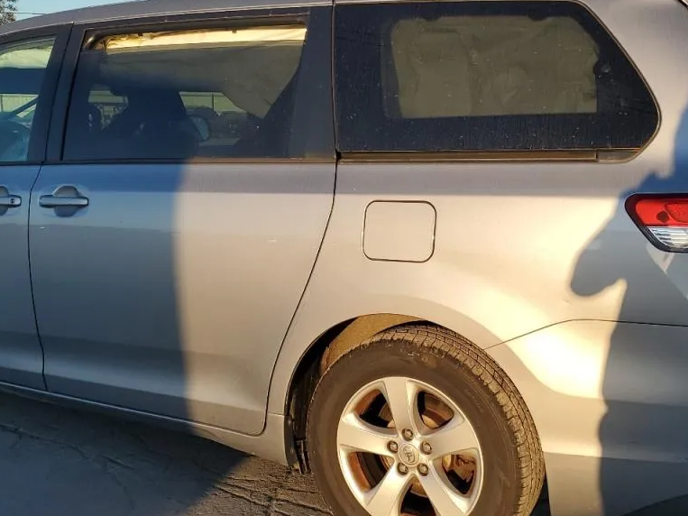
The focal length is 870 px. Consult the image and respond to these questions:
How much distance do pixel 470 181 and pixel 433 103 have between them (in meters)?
0.32

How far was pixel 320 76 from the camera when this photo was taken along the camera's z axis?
2914mm

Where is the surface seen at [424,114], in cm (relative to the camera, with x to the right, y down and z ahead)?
(25, -45, 274)

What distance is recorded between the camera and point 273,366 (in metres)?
2.91

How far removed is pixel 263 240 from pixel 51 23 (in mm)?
1464

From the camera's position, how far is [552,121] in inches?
101

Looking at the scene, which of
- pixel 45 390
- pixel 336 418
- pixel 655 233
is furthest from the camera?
pixel 45 390

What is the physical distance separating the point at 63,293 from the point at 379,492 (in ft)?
4.67

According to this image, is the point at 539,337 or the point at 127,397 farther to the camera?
the point at 127,397

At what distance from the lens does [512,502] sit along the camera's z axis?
2.56m

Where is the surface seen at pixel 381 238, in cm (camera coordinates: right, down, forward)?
(12, -6, 266)

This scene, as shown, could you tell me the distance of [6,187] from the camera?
3.43 meters

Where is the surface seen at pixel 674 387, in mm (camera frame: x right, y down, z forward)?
(885, 347, 2364)

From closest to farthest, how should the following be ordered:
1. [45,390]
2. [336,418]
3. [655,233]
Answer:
[655,233], [336,418], [45,390]

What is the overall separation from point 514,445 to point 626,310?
51 cm

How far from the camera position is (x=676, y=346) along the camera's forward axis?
2.35 m

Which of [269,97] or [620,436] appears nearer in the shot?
[620,436]

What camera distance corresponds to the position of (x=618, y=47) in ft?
8.21

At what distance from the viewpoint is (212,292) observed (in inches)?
117

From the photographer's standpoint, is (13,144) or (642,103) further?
(13,144)

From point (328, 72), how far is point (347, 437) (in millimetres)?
1206

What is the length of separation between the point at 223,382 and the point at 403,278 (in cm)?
83

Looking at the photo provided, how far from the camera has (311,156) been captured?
2.88m
